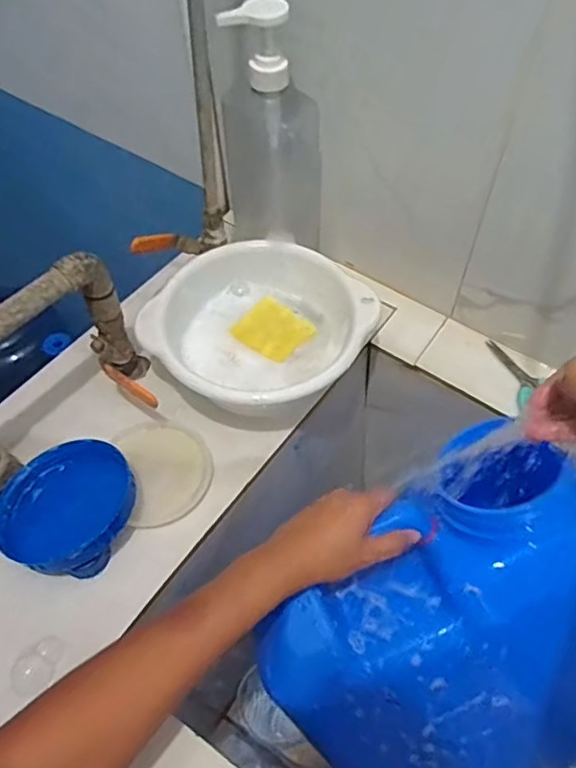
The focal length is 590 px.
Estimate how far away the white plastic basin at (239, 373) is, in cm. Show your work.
Edge pixels: (322, 255), (193, 392)
Actual span ≈ 19.3 cm
Span in pixels = √((322 - 193)² + (392 - 255)²) = 188 px
Depth = focal length × actual span / span in pixels = 590 × 19.3 / 188 = 60.6 cm
